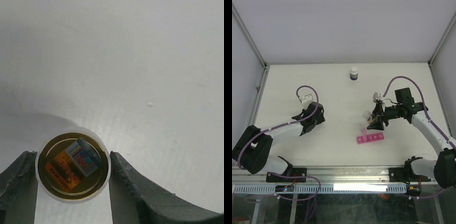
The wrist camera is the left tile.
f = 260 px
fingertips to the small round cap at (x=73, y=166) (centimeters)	1.3
